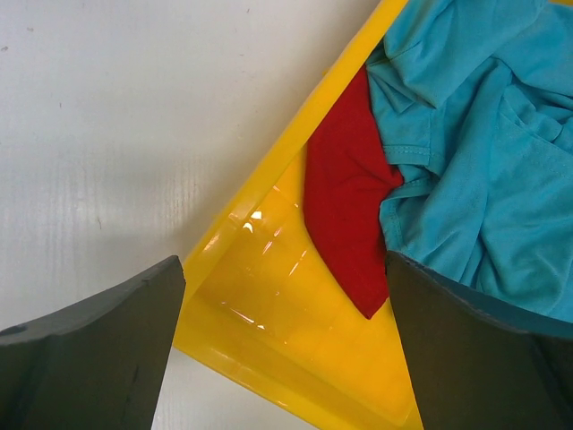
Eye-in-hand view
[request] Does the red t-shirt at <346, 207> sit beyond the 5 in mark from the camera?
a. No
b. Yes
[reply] b
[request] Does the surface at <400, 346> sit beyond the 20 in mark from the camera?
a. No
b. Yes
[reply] a
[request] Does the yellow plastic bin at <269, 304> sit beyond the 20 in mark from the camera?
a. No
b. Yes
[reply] a
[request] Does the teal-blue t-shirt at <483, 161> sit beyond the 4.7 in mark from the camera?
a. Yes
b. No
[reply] a
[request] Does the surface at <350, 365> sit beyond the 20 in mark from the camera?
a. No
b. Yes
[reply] a
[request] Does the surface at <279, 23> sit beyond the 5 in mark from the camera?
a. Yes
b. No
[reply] a
